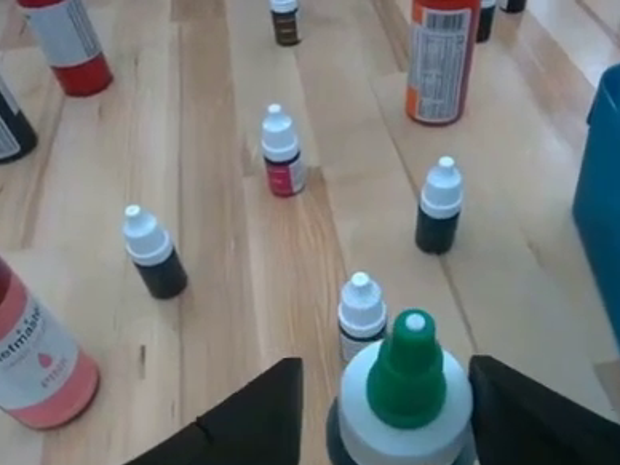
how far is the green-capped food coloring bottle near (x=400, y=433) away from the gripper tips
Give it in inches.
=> 0.5 inches
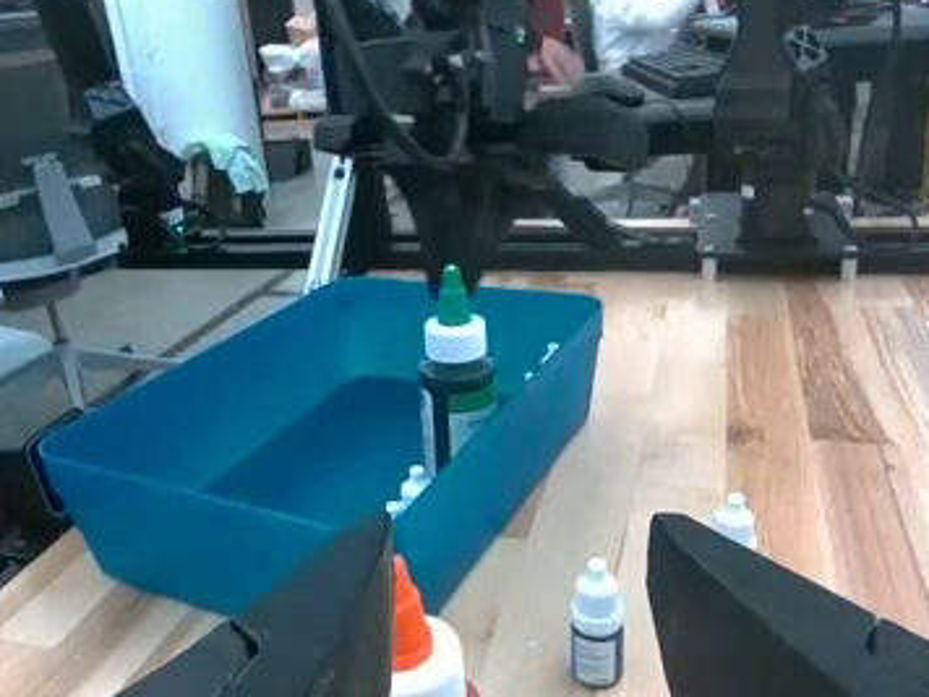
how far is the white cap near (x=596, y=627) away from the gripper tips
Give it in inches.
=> 8.0 inches
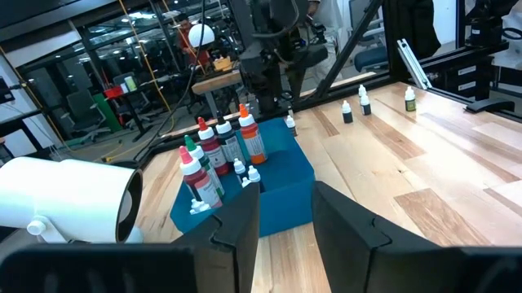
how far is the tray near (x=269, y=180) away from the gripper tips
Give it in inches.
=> 14.0 inches
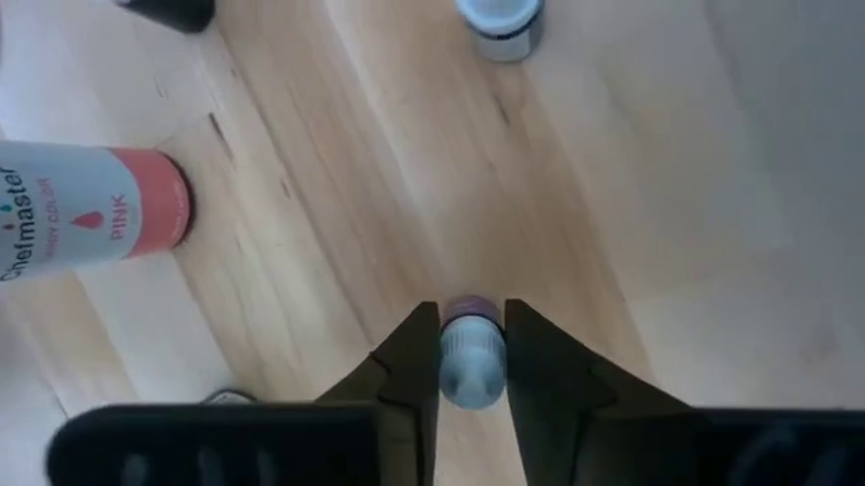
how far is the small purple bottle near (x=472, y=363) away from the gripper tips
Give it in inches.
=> 0.9 inches
